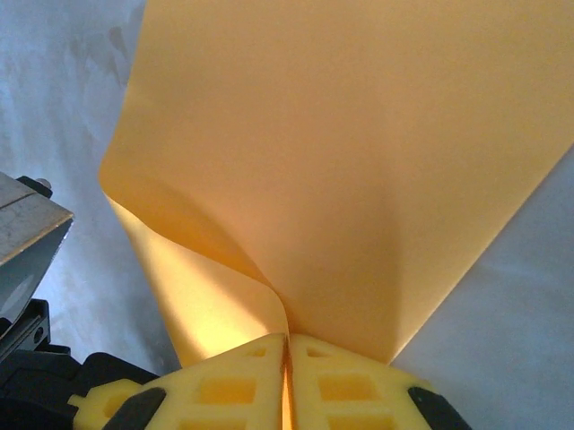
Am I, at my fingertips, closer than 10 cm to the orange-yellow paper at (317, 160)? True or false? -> True
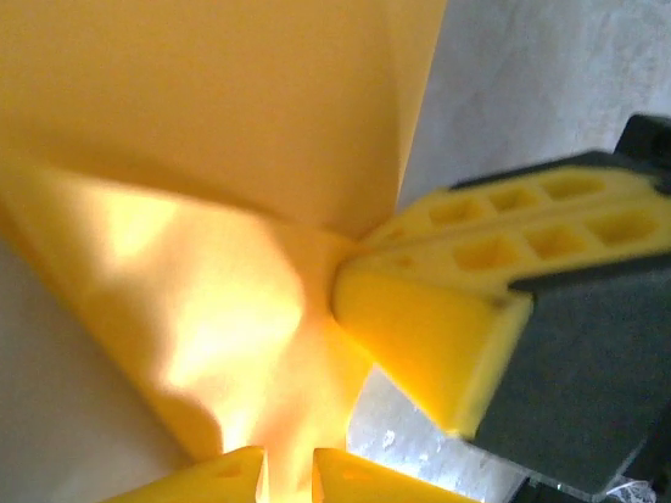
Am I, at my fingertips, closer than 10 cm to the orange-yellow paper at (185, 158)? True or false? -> True
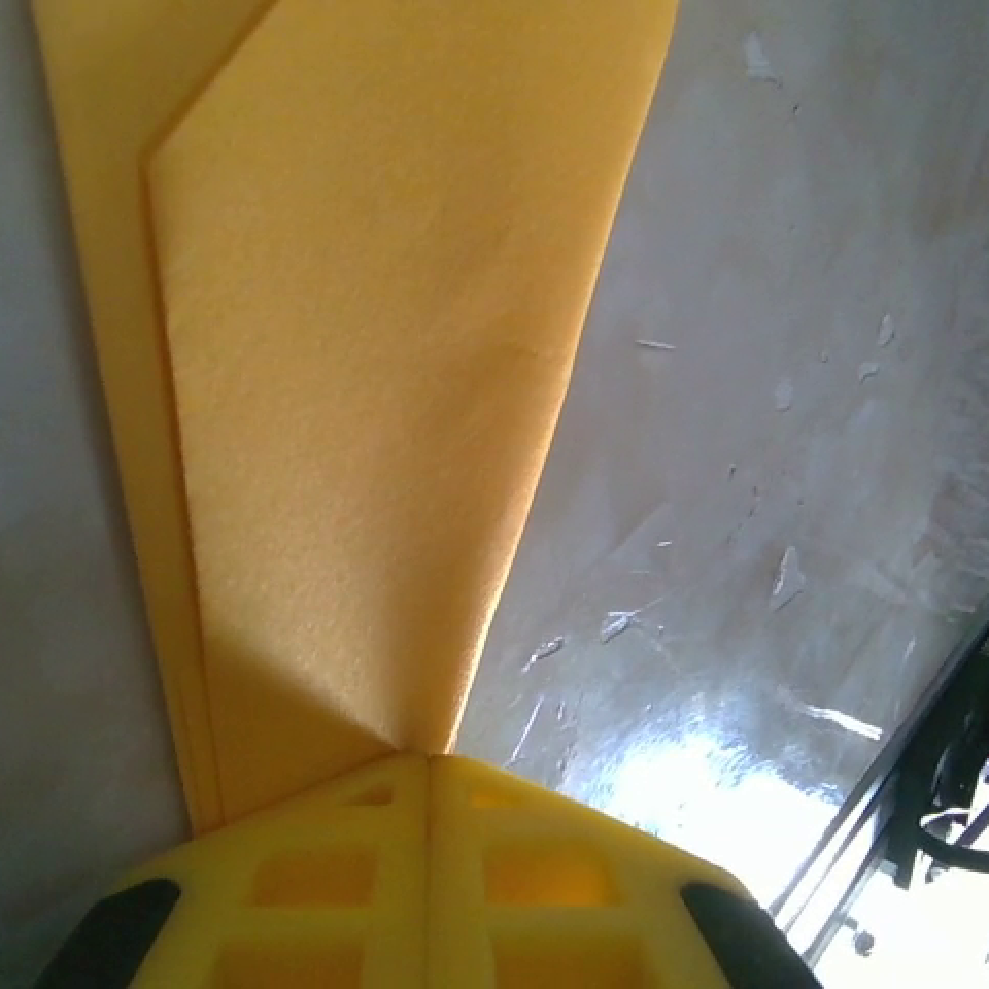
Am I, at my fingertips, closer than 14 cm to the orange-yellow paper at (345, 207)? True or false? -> True
